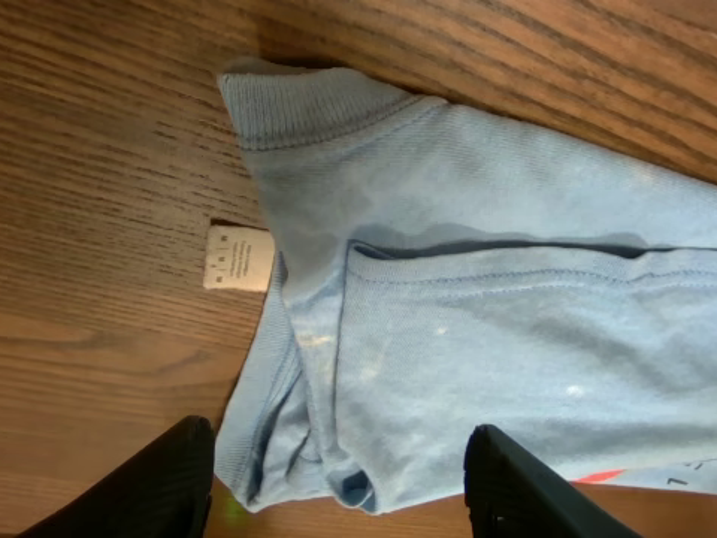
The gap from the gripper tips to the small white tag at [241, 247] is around 88 millimetres.
